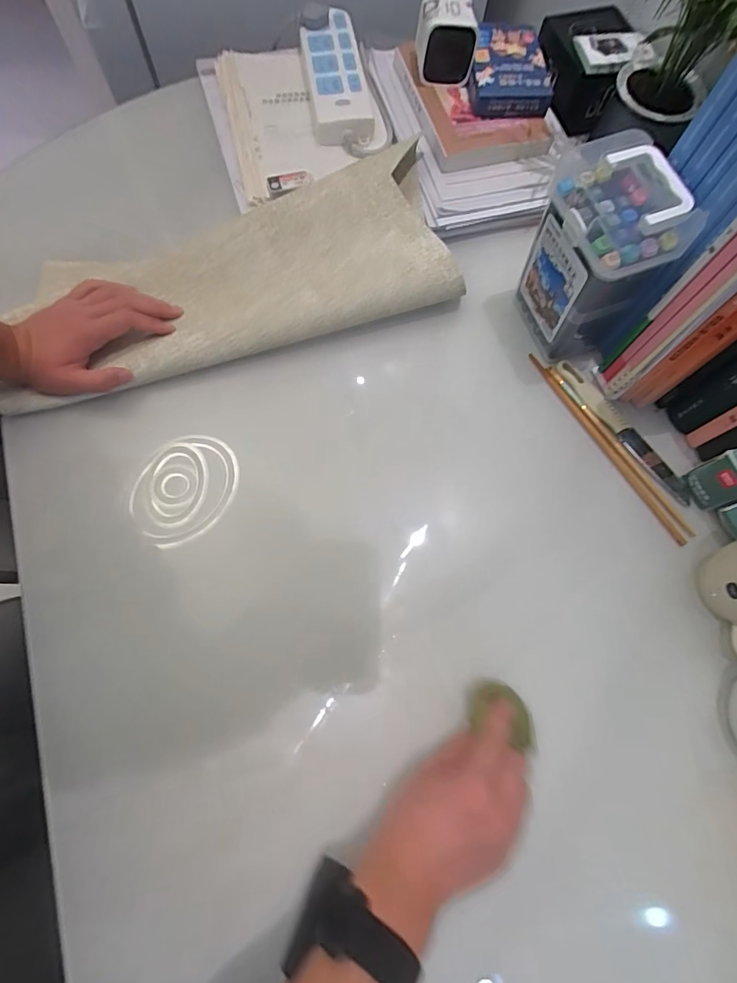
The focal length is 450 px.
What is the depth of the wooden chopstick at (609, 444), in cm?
50.1
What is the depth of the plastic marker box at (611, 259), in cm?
46.0
